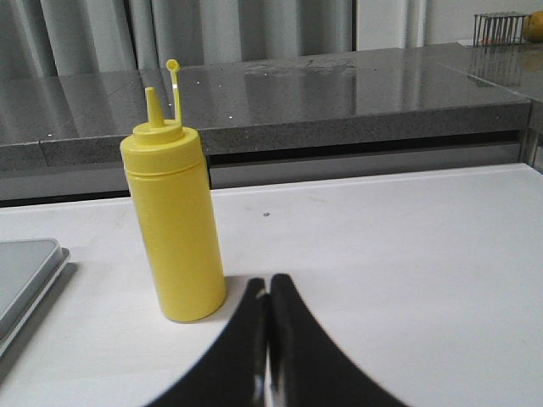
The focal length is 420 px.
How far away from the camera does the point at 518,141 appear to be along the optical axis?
0.604 m

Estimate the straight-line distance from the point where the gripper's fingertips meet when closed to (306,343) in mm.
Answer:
38

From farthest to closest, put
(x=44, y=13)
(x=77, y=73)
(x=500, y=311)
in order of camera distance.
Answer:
(x=77, y=73) > (x=44, y=13) > (x=500, y=311)

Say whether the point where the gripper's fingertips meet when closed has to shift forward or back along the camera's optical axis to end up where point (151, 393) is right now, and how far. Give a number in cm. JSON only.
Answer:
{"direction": "forward", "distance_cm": 19.6}

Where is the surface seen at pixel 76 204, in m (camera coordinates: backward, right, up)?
(-0.616, -0.281, -0.016)

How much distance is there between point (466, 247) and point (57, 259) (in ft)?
1.393

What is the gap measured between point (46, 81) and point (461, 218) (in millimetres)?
992

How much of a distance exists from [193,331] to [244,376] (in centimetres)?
31.6

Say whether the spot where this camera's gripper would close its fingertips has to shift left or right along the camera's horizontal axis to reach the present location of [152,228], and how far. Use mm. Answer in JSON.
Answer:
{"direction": "left", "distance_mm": 96}

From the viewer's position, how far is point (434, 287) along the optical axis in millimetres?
388

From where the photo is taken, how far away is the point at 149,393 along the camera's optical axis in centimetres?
31.2

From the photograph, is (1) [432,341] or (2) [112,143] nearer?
(1) [432,341]

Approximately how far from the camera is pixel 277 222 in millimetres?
522

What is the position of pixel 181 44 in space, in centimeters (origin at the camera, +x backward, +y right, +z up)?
(-111.9, -23.1, 39.7)

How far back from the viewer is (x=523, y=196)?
528mm

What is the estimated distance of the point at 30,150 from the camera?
0.580 m

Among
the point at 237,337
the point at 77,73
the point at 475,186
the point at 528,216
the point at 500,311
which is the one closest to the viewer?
the point at 237,337

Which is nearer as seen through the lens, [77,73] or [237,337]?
[237,337]

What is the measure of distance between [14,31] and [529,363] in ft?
4.181

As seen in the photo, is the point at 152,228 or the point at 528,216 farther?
the point at 528,216

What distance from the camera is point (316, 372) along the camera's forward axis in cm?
7.0

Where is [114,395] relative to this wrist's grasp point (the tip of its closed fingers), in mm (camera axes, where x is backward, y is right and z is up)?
(-195, -117, -117)

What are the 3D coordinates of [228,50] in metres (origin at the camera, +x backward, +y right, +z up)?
(-1.125, -0.108, 0.384)

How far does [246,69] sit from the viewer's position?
3.264 feet

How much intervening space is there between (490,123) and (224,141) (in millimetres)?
366

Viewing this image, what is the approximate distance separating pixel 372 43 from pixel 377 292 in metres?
0.872

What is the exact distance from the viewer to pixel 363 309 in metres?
0.371
